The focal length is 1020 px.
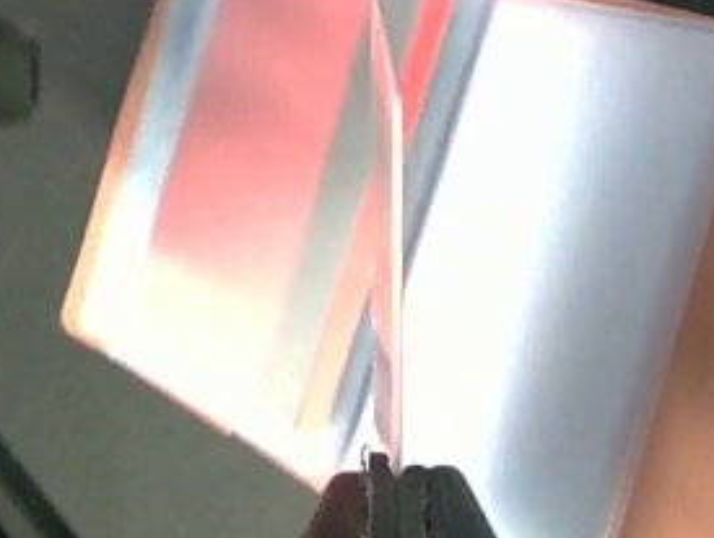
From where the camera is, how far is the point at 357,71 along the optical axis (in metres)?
0.19

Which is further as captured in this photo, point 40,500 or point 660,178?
point 40,500

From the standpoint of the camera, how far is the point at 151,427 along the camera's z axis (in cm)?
23.2

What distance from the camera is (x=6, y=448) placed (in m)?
0.26

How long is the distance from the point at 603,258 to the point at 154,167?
102 mm

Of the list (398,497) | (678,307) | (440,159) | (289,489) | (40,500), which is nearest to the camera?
(398,497)

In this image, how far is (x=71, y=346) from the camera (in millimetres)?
248

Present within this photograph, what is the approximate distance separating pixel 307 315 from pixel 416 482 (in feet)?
0.34

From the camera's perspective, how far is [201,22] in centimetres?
21.1

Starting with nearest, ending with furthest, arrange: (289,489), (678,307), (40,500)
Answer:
1. (678,307)
2. (289,489)
3. (40,500)

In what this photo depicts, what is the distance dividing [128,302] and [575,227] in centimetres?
10.2

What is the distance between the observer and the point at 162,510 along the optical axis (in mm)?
229

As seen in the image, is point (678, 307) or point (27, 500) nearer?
point (678, 307)

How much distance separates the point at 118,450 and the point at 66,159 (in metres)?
0.07

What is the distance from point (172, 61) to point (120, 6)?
38 millimetres

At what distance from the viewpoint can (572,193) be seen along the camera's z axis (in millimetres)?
164

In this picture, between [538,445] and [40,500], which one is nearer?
[538,445]

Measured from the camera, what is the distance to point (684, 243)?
0.509ft

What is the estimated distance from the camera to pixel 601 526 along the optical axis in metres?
0.16

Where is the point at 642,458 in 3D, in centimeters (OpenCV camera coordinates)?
(4.4, 2.9, 15.8)

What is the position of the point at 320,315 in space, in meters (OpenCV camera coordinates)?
(-0.007, 0.008, 0.191)

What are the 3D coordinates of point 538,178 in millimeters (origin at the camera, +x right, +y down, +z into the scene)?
(30, -15, 167)

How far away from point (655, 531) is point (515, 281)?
0.04 metres
